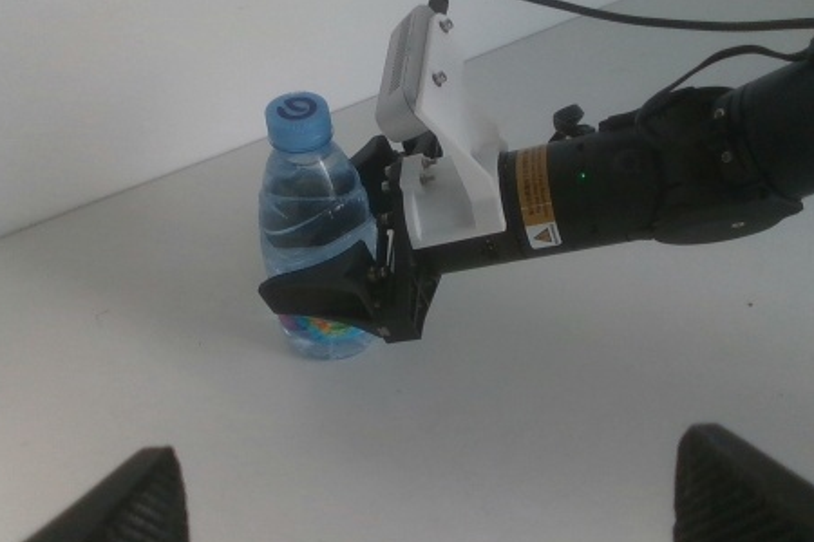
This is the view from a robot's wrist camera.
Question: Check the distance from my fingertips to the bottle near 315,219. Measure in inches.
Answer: 11.8 in

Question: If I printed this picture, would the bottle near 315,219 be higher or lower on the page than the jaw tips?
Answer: higher

